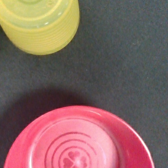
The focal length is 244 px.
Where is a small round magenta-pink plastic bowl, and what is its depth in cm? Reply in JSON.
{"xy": [78, 139], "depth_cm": 22.9}
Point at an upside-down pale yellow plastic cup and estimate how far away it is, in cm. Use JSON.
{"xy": [34, 11], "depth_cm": 15.3}
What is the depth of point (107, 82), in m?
0.234
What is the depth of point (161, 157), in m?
0.233
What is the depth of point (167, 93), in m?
0.234
